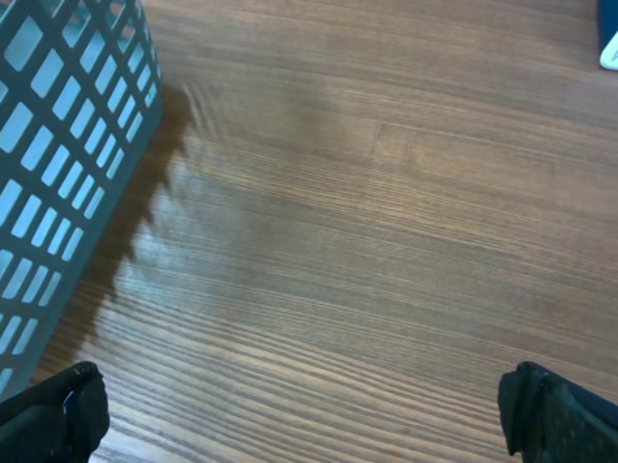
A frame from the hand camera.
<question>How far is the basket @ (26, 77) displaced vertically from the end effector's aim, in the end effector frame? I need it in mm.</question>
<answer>50 up</answer>
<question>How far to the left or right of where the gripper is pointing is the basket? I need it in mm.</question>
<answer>148 left</answer>
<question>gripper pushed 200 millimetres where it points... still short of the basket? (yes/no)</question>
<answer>No</answer>
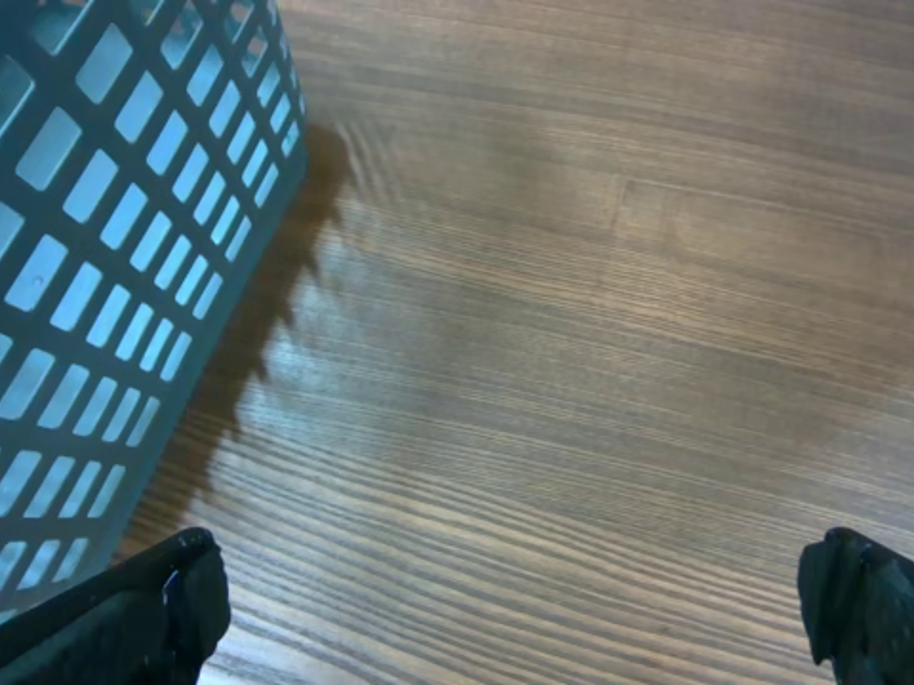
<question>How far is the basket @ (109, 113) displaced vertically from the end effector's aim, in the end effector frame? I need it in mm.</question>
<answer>50 up</answer>
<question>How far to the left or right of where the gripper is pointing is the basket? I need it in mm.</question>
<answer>148 left</answer>
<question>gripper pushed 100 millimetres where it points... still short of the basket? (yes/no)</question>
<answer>Yes</answer>
